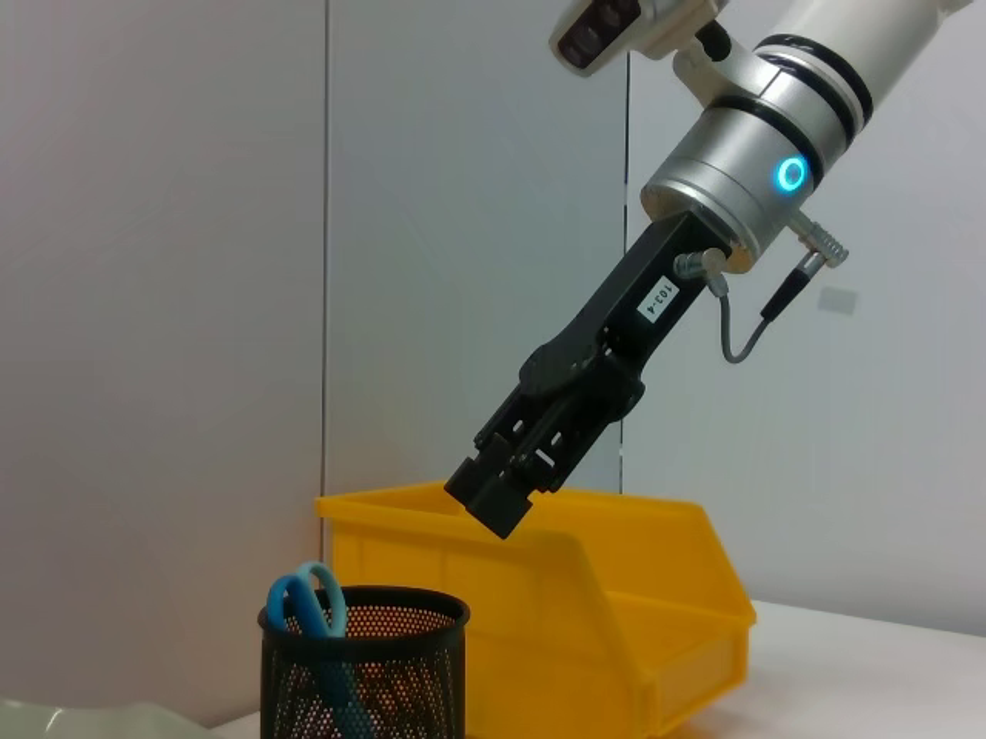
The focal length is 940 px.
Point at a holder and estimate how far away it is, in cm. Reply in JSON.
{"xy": [362, 678], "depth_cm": 33.1}
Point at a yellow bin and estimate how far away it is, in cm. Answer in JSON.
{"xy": [647, 618], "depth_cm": 56.2}
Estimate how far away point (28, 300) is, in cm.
44.0
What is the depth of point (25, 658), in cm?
44.3
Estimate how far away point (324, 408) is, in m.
0.589
